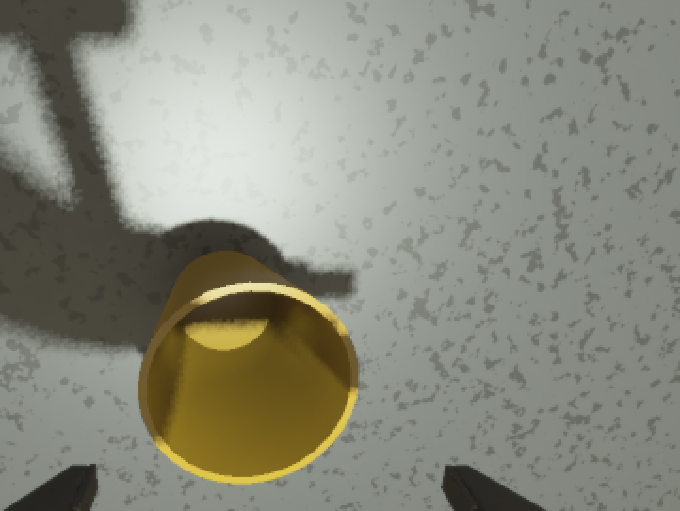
Distance of the cup near [245, 372] from the lens? 265 mm.
How far from the camera would you say point [311, 16] is? 265 mm.
Of the two, point [311, 134] and point [660, 93], which is closest to the camera? Point [311, 134].
How far is point [404, 144] from where the picture was taken? 293 mm.
How far from the camera would you say point [669, 368] is? 385 mm.
